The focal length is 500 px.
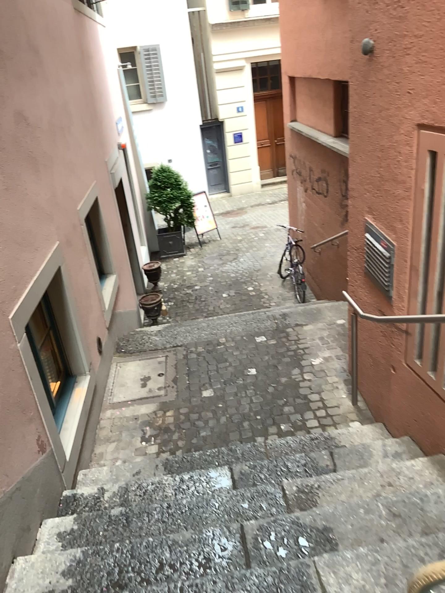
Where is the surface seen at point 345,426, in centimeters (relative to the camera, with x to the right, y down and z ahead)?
(85, 94, 341)

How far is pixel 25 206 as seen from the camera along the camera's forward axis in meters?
2.99

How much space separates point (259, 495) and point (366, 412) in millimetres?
1417

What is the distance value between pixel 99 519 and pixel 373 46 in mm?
2854

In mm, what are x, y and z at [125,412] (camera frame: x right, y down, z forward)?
(-782, 993, 4023)

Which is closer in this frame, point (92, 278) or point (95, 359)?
point (95, 359)

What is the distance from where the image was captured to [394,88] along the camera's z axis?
250cm

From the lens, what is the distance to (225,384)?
4.29m

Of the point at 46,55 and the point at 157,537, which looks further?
the point at 46,55

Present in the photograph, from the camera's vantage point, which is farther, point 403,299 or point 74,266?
point 74,266

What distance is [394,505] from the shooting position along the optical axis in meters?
2.21

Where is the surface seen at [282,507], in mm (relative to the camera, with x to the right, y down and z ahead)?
(285, 1013, 2309)

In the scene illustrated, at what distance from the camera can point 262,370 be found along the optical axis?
443 cm

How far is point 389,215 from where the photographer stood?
109 inches

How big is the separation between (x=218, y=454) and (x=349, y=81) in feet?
8.43

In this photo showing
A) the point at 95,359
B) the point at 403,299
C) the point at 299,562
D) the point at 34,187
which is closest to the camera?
the point at 299,562

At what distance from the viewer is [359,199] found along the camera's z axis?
10.6 ft

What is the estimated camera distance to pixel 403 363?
2.91 metres

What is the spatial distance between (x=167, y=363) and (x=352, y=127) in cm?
272

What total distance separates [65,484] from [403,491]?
1.94 meters

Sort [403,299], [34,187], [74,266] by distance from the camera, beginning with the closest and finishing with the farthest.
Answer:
[403,299] < [34,187] < [74,266]

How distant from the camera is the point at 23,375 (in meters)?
2.54

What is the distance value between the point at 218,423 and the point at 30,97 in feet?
8.81
